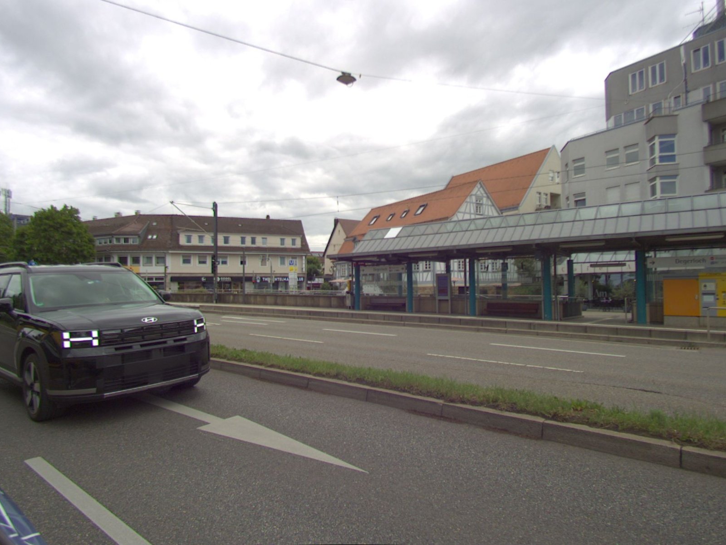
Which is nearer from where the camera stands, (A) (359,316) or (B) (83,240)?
(A) (359,316)

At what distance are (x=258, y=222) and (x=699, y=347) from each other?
6661cm

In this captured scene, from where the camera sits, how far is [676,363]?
8.98m

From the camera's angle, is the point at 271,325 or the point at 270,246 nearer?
the point at 271,325

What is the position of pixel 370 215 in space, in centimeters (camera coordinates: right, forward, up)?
(93, 5861, 717)

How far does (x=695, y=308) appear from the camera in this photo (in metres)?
17.1

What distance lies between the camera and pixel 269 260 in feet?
224

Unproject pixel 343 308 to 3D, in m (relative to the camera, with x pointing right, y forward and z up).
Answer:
(-1.19, 27.47, -2.10)

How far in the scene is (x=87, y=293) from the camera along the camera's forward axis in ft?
23.3

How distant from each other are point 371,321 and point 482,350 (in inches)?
337

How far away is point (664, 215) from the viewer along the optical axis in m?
18.9

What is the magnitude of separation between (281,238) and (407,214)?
25807 mm

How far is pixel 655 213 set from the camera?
19.2 metres

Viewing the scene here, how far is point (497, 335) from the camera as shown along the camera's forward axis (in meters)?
14.9

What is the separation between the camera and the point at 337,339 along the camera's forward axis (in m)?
12.4

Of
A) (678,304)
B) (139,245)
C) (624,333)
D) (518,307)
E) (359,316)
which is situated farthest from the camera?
(139,245)

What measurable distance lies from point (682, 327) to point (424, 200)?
35252 mm

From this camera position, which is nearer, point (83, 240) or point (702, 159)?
point (702, 159)

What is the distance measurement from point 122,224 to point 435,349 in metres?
69.1

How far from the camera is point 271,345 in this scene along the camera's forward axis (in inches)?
421

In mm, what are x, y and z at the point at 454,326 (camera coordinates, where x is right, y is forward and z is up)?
(3289, 16431, -1910)

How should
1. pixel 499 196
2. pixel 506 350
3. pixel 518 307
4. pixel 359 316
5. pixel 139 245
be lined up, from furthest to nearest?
pixel 139 245
pixel 499 196
pixel 359 316
pixel 518 307
pixel 506 350

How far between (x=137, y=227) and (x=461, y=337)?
63.1m
